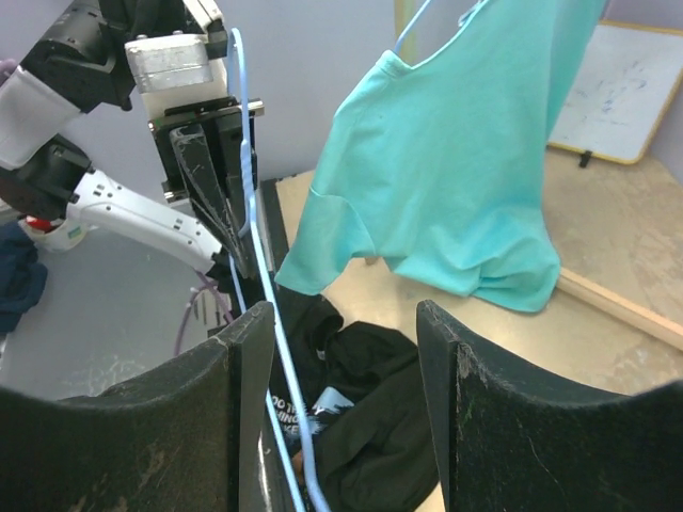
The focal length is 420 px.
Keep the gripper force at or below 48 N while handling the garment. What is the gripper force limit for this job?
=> 48 N
Taking depth into account, what's the distance between point <264, 326> and the shirt at <374, 416>? No need to be exact.
=> 46 cm
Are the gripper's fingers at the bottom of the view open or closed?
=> The gripper is open, with a clear gap between its two black fingers.
Report the depth value at point <475, 276>. No need to be exact.
=> 65 cm
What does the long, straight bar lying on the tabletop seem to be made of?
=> Wood
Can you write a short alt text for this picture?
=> A robot's wrist camera looks over a table as a teal garment hangs above it and dark clothing lies below.
